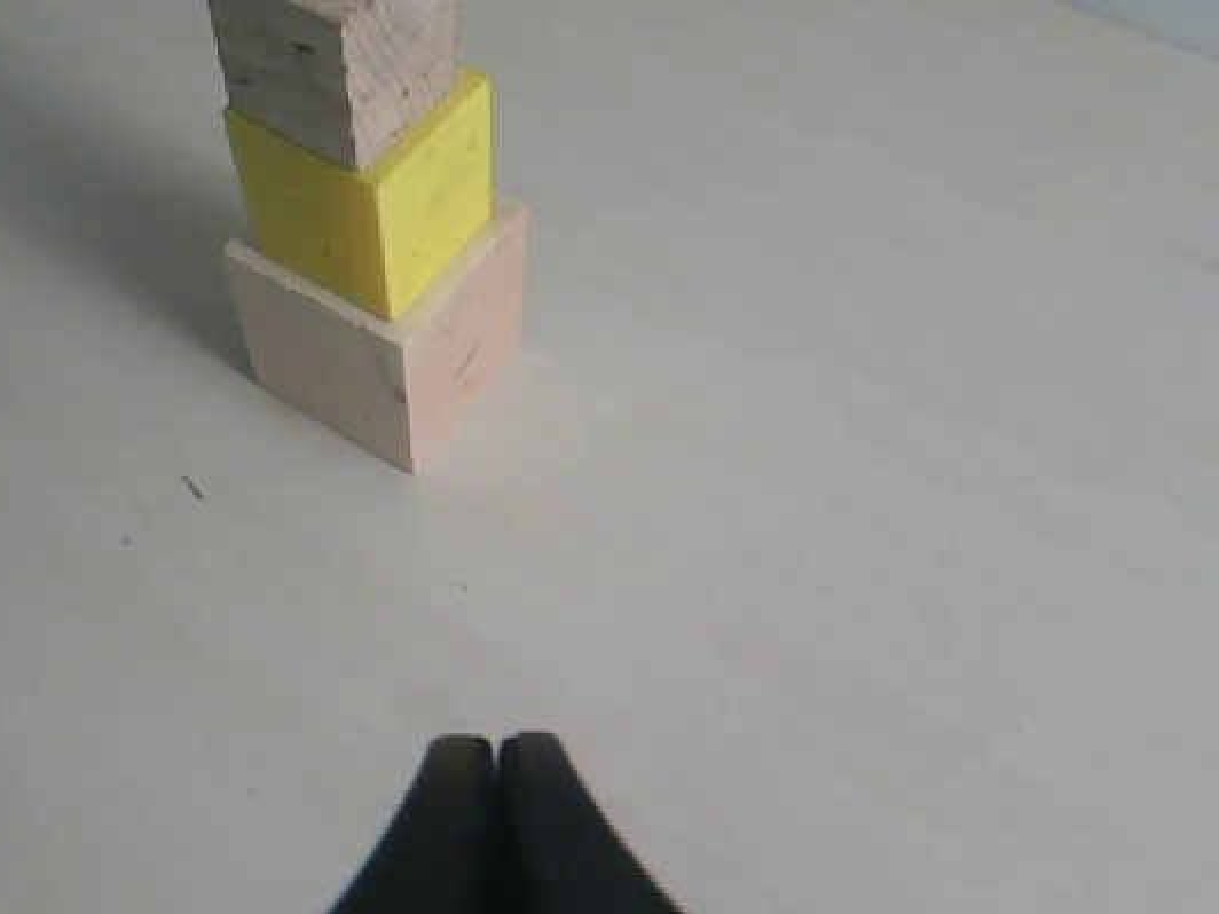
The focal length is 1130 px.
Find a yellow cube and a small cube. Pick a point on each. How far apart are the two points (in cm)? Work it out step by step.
Yellow cube: at (372, 230), depth ≈ 34.6 cm
Small cube: at (335, 74), depth ≈ 30.5 cm
Gap in the image plane ≈ 3.2 cm
Depth gap = 34.6 − 30.5 = 4.1 cm
Straight-line distance = √(gap in the image plane² + depth gap²) = √(3.2² + 4.1²) = 5.2 cm
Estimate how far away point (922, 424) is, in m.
0.456
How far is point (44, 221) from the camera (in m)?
0.514
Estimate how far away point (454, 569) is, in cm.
42.2
